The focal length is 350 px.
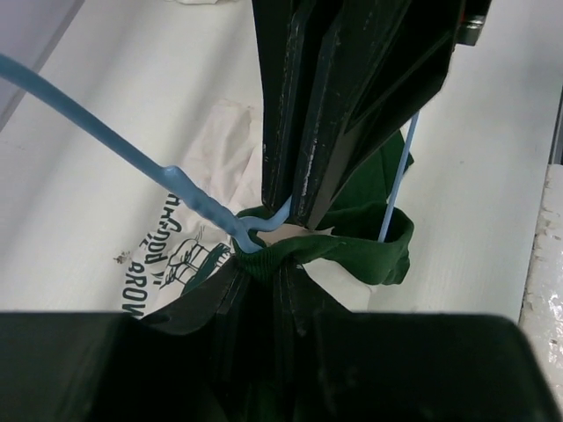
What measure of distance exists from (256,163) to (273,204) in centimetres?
28.3

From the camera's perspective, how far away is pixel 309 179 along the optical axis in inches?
4.40

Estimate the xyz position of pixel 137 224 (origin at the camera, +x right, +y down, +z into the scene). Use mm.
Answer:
(-173, 10, 423)

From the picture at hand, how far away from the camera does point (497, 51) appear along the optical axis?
445 mm

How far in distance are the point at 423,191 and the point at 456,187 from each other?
1.49 inches

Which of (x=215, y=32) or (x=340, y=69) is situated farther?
(x=215, y=32)

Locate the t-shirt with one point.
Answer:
(351, 251)

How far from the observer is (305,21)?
9.4 centimetres

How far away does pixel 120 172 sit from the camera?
446mm

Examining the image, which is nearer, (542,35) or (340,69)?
(340,69)

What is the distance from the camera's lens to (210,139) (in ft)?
1.41

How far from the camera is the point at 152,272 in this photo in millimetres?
385

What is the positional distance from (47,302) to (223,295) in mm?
417

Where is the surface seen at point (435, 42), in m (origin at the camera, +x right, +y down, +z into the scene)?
(0.050, -0.056, 0.109)

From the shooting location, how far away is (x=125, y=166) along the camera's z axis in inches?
17.63

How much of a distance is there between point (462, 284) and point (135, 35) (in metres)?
0.56

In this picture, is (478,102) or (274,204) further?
(478,102)

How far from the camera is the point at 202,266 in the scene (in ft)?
1.25
